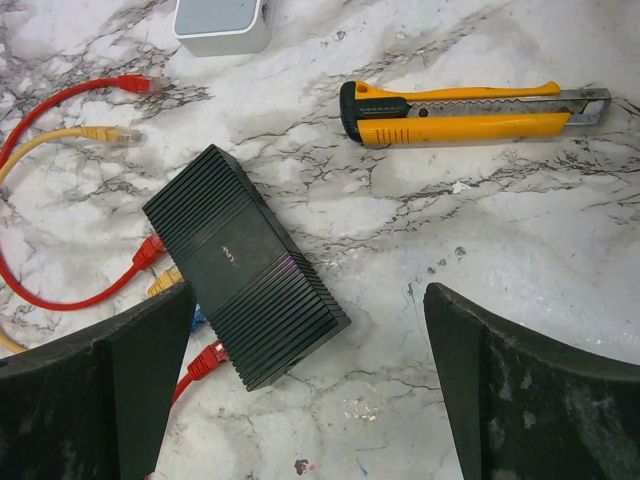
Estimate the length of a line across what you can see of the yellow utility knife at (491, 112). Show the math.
Actual span ≈ 14.0 cm
Edges: (341, 112), (603, 113)
Span in pixels = √((603 - 341)² + (113 - 112)²) = 262 px
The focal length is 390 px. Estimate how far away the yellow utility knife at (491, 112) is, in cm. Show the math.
Depth = focal length × actual span / span in pixels = 390 × 14.0 / 262 = 20.8 cm
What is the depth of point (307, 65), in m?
0.270
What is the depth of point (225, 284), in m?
0.232
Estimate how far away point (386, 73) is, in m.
0.252
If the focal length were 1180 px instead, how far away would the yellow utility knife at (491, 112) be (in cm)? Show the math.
Depth = focal length × actual span / span in pixels = 1180 × 14.0 / 262 = 63.1 cm
